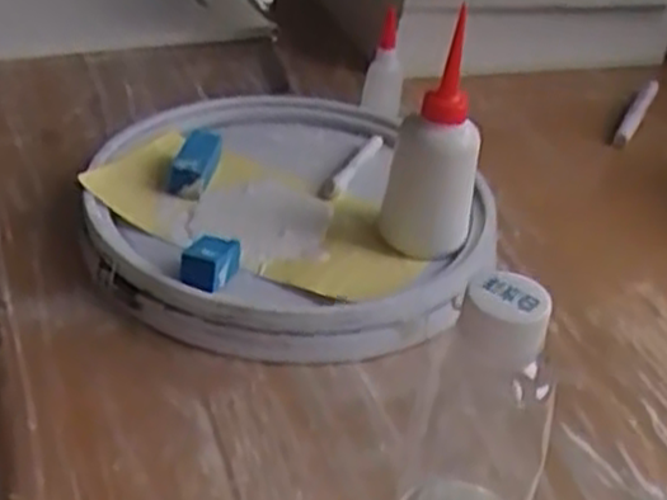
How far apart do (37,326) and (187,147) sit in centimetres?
19.1

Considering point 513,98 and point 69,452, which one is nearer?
point 69,452

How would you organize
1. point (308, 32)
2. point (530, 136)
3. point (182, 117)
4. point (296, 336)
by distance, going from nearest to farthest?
point (296, 336)
point (182, 117)
point (530, 136)
point (308, 32)

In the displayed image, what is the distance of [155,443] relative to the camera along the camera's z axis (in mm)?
511

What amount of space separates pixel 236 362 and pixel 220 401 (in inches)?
1.27

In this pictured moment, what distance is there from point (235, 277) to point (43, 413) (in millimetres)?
144

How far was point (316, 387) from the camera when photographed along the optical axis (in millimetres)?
571

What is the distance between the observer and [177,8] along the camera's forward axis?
3.622 feet

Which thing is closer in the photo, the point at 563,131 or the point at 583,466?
the point at 583,466

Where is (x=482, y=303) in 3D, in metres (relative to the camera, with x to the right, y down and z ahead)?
(0.053, 0.019, 0.335)

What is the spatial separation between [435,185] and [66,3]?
2.047ft

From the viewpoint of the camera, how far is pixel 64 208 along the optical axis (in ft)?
2.30

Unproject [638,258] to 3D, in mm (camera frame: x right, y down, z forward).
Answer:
(272, 7, 831)

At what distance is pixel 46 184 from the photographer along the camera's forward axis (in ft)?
2.33

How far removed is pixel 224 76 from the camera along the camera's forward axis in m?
0.91

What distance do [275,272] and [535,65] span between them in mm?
552

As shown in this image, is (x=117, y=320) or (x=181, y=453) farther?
(x=117, y=320)

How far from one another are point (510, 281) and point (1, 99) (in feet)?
2.00

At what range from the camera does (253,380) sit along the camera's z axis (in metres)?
0.56

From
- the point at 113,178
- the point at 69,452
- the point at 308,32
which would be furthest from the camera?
the point at 308,32

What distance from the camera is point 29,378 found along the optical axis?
0.54 meters

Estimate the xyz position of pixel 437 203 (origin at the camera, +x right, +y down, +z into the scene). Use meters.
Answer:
(0.073, -0.032, 0.648)

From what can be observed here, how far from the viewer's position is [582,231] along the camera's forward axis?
843mm
